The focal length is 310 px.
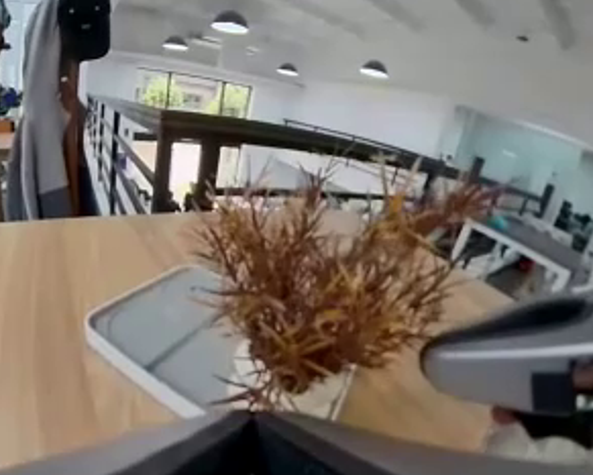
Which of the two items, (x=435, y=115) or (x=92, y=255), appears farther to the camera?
(x=435, y=115)

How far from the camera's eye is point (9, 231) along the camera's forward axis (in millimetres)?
486

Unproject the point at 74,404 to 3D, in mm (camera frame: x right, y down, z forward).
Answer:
(-227, 176, 240)

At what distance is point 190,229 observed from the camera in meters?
0.72

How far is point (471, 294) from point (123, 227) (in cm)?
90.0

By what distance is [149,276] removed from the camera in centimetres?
49.4

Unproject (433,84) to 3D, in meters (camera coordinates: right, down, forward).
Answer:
(2.813, -3.073, 5.857)

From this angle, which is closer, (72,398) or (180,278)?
(72,398)

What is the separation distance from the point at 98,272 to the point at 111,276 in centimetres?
2.6

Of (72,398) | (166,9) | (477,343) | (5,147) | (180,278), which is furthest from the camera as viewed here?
(166,9)

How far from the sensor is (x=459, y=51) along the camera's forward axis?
5.39m

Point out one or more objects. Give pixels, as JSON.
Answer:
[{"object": "small pale pot", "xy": [320, 398]}]

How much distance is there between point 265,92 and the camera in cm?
669.0

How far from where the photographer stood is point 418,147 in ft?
21.12

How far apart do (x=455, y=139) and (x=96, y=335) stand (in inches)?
282.93

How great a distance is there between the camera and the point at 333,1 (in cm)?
503.5

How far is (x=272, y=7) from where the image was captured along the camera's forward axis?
5.33 metres

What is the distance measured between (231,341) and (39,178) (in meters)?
0.86
